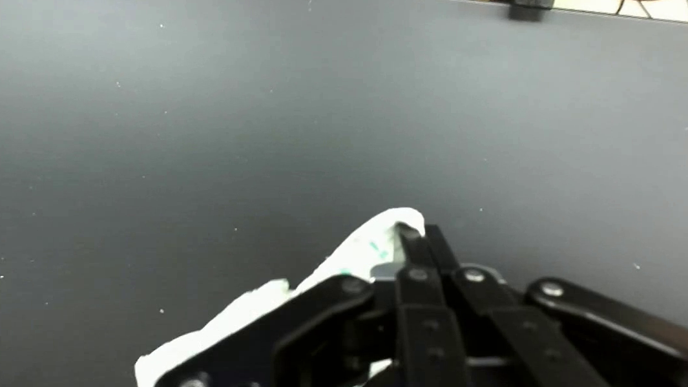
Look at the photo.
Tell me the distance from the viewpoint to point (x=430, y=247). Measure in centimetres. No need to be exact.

Around 15 centimetres.

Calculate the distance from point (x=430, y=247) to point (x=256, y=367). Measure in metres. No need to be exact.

Around 0.07 metres.

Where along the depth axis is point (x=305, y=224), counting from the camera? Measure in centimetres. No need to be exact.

It's 28 centimetres away.

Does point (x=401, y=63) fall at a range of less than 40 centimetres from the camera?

Yes

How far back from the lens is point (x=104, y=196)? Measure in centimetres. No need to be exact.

Somewhere near 31 centimetres.

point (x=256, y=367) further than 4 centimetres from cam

Yes

